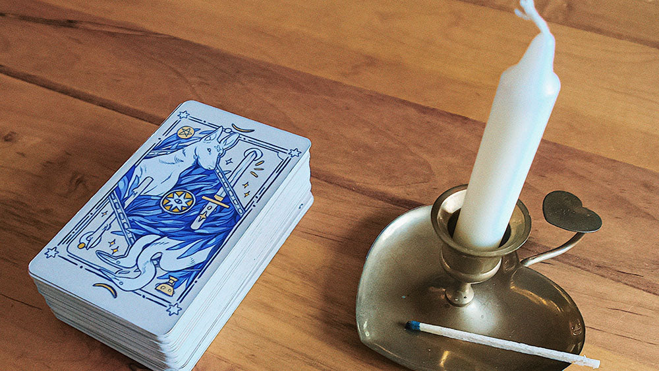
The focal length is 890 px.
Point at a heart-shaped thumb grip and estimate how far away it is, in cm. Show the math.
Position in the image: (569, 212)
Edges: (544, 201), (600, 227)
Size in pixels = sqrt((600 - 544)^2 + (227 - 201)^2) = 62 px
Actual size ≈ 2.6 cm
Distance = focal length * actual size / size in pixels = 890 * 2.6 / 62 = 37.3 cm
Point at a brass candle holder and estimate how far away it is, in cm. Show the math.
Position in the image: (467, 290)
Edges: (358, 296), (564, 290)
Size in pixels = sqrt((564 - 358)^2 + (296 - 290)^2) = 206 px
Actual size ≈ 9.1 cm
Distance = focal length * actual size / size in pixels = 890 * 9.1 / 206 = 39.3 cm
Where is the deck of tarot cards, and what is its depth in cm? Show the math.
Position in the image: (178, 236)
Edges: (79, 329), (288, 133)
Size in pixels = sqrt((288 - 79)^2 + (329 - 133)^2) = 287 px
Actual size ≈ 12.7 cm
Distance = focal length * actual size / size in pixels = 890 * 12.7 / 287 = 39.4 cm
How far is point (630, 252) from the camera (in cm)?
42.4
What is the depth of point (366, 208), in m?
0.45
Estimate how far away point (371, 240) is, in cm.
43.2
